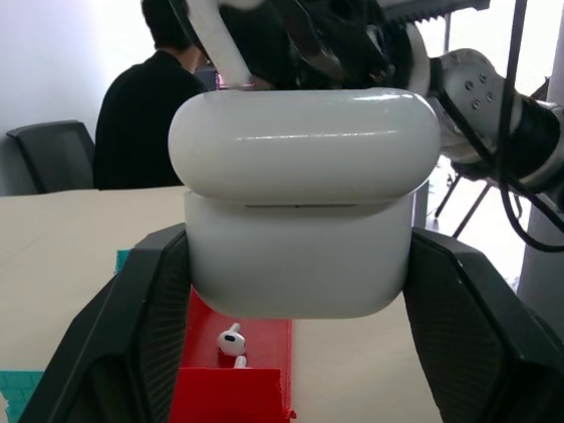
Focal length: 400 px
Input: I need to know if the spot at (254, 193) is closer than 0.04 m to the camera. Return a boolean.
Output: False
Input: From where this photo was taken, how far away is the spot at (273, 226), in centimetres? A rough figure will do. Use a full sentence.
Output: The camera sees the spot at (273, 226) at a depth of 8 cm.
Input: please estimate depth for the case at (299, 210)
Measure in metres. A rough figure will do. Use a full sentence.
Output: The case at (299, 210) is at a depth of 0.08 m.
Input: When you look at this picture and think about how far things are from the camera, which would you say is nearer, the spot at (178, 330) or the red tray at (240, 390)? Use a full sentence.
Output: Between the red tray at (240, 390) and the spot at (178, 330), the nearer to the camera turns out to be the spot at (178, 330).
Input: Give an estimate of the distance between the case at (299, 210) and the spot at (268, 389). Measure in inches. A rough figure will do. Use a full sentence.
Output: The straight-line distance between the case at (299, 210) and the spot at (268, 389) is 6 in.
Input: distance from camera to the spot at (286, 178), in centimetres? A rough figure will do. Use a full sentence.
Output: The spot at (286, 178) sits 7 cm from the camera.
